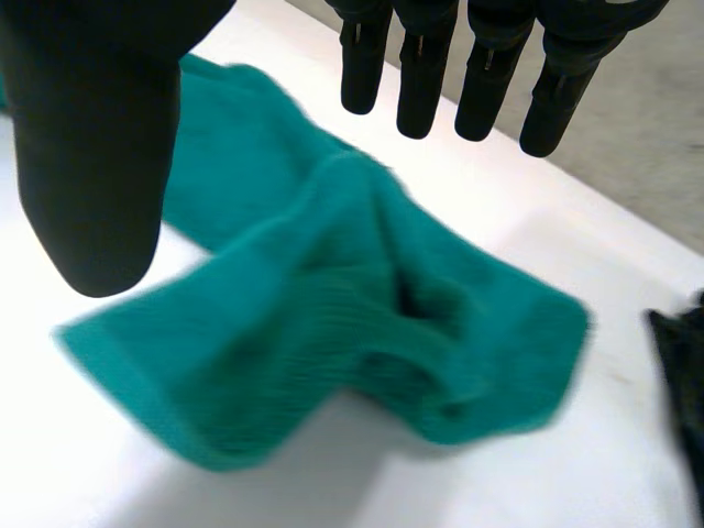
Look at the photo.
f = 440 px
1. What's the distance to the surface at 347,499 from the camera position, in centimetres? Digits only.
18.2
2. In this picture, how far from the camera is the surface at 399,496, in centimetres? Digits only.
19.2
3. The surface at 634,108 and the surface at 553,435: which of them is farther from the lens?
surface at 634,108
4. What depth does the camera see the surface at 670,431 at, in centimetres? Digits only.
28.2
5. Find the distance between the surface at 347,499 and the surface at 670,431. Give it in centimetres. Digits only.
23.5
6. Would you say the surface at 611,204 sits under 100 centimetres away from the camera? Reply YES or NO.
YES
